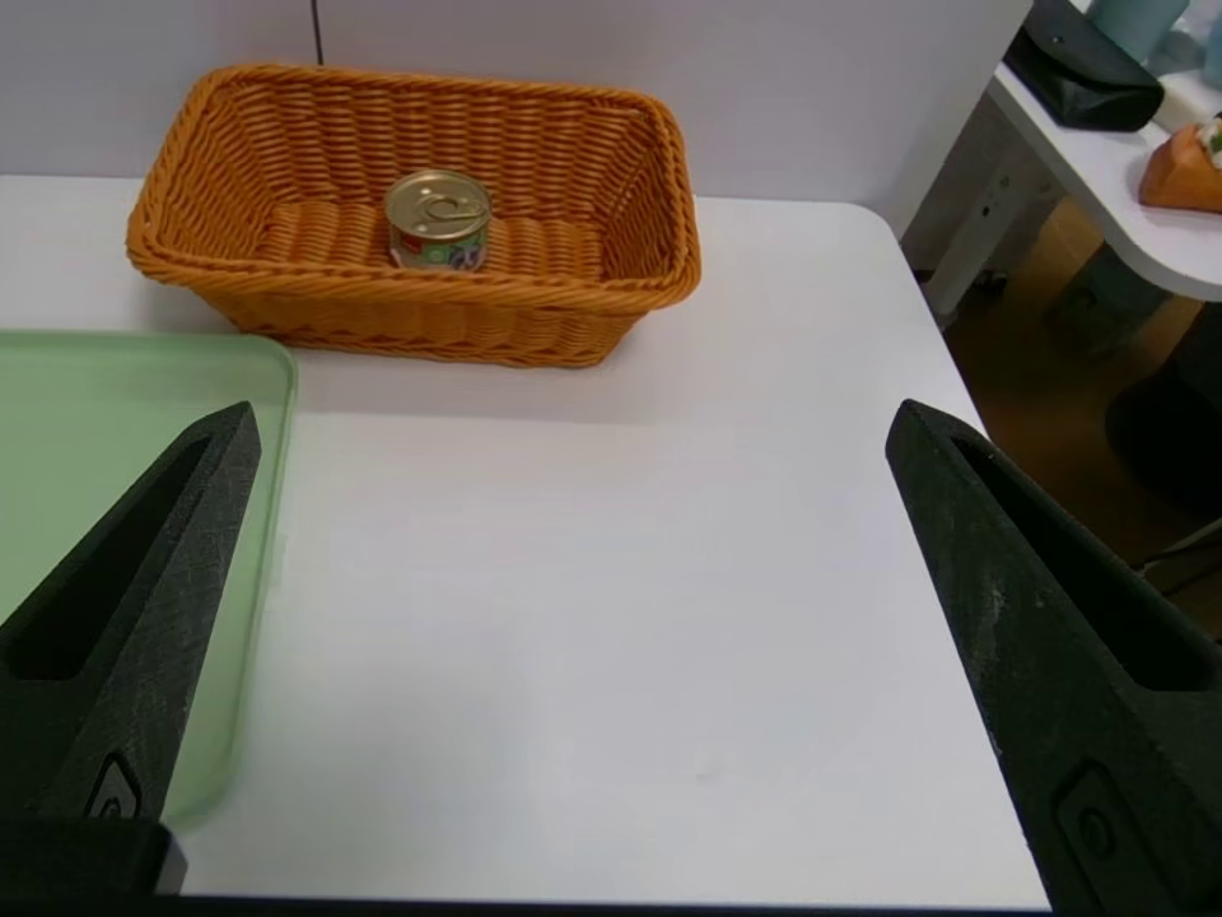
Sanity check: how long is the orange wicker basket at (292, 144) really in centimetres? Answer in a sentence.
I'd guess 29.5 cm.

